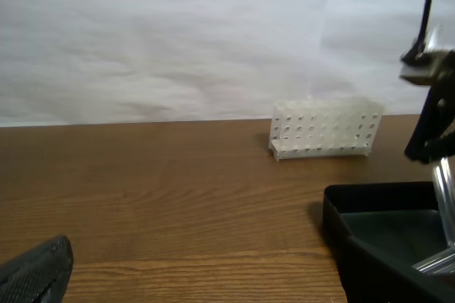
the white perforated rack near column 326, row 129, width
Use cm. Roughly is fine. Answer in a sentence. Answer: For the white perforated rack near column 326, row 129, the width is 10 cm.
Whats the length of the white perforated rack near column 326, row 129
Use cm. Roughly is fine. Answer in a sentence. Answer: Based on the photo, the length of the white perforated rack near column 326, row 129 is estimated at 18 cm.
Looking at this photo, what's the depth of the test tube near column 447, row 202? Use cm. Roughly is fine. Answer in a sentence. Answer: From the viewpoint of this photo, the test tube near column 447, row 202 is 27 cm away.
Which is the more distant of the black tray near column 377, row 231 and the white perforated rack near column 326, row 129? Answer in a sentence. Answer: Comparing how far the black tray near column 377, row 231 and the white perforated rack near column 326, row 129 are from the camera, the farther is the white perforated rack.
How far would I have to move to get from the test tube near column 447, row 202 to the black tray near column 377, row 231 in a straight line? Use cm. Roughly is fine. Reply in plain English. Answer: Straight-line distance, the test tube near column 447, row 202 to the black tray near column 377, row 231: 9 cm.
